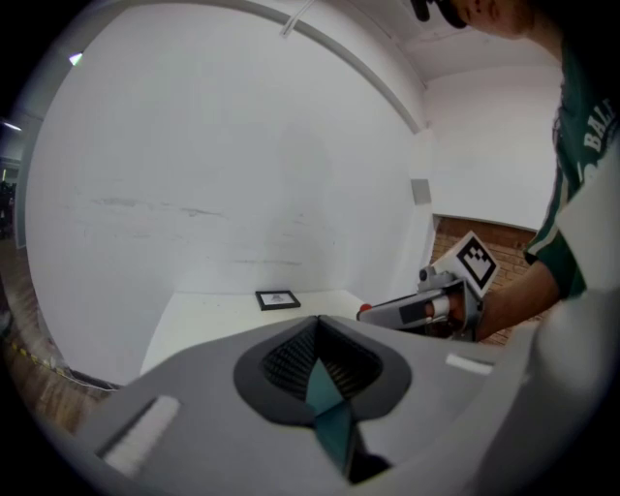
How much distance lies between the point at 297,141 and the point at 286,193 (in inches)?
8.43

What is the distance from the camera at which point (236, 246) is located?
479mm

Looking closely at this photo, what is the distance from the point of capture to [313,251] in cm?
64.3

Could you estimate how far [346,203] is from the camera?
26.75 inches

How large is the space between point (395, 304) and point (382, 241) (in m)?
0.846

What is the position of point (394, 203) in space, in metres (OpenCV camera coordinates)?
(0.568, -0.292, 0.893)

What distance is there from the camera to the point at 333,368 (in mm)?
81

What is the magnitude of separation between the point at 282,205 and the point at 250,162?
19.2 cm

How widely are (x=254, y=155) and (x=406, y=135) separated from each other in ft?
3.813

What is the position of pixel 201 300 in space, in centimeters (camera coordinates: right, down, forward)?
(-36.6, 18.0, 40.3)

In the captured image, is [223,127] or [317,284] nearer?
[223,127]

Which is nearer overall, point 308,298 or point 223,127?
point 223,127

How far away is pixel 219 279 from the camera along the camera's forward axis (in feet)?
1.535

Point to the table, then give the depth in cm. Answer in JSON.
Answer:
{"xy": [218, 320], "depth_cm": 35.4}

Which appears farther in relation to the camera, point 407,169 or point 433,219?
point 433,219

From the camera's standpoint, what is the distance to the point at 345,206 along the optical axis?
68.0 centimetres

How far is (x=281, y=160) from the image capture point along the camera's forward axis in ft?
1.595

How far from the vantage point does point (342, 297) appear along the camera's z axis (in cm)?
69.3
